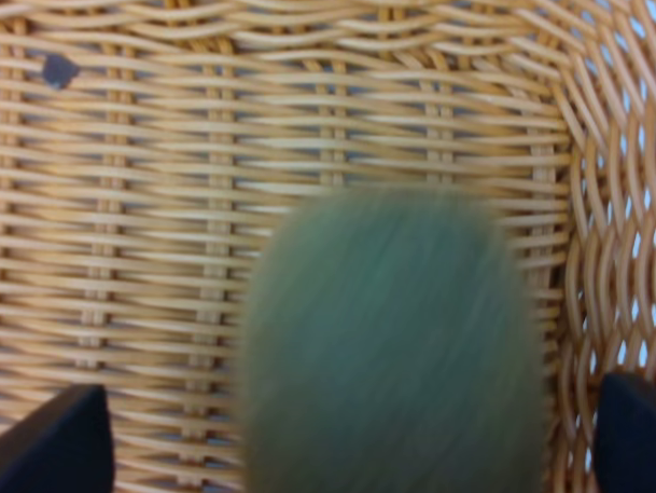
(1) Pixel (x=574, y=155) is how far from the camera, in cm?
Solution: 17 centimetres
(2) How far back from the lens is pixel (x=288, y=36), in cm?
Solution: 17 centimetres
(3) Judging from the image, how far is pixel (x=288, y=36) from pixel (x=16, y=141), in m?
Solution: 0.07 metres
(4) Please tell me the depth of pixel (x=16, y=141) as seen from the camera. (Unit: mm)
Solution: 166 millimetres
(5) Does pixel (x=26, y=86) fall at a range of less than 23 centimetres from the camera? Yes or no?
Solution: Yes
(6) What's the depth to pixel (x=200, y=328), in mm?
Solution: 165 millimetres
